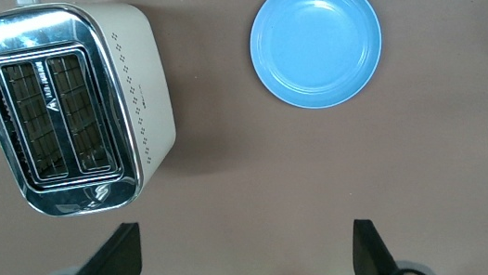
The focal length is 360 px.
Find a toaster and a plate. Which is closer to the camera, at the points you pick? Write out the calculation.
Toaster: pixel (70, 74), depth ≈ 40.6 cm
Plate: pixel (315, 35), depth ≈ 55.5 cm
Comparison: 40.6 < 55.5
Answer: toaster
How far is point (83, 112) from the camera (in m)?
0.425
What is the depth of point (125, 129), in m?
0.410
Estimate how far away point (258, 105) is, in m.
0.590
